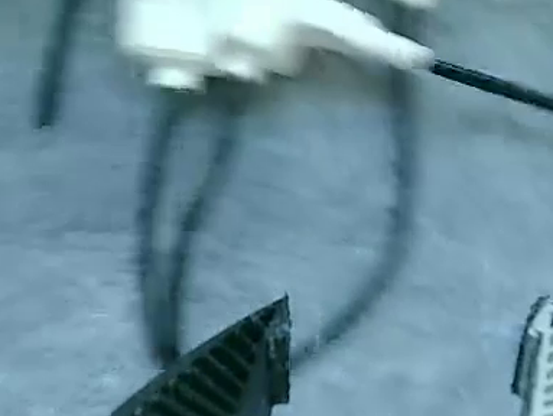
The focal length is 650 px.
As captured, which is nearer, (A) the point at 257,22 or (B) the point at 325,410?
(A) the point at 257,22

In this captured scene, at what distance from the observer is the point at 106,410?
0.226 m

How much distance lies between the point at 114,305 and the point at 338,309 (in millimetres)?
77

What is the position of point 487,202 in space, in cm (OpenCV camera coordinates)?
(6.8, -0.2, 20.6)

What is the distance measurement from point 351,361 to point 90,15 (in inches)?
5.70

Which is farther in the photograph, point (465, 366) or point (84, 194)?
point (84, 194)

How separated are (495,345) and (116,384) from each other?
0.128m

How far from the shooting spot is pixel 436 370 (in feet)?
0.683

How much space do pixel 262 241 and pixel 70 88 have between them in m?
0.083

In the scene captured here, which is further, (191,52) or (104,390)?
(104,390)

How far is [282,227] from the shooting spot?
0.711ft

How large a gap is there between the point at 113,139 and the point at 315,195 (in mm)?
71

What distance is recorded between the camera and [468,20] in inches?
8.14

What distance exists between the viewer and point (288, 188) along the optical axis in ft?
0.709

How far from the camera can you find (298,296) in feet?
0.708

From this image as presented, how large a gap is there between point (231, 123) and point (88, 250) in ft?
0.215

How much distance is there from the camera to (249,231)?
0.717ft

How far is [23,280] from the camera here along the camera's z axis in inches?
9.08

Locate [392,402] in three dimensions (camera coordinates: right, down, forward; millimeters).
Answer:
(38, 64, 211)

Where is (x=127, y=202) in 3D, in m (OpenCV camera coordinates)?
(-0.050, -0.002, 0.225)

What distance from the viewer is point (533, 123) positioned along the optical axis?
0.204 meters
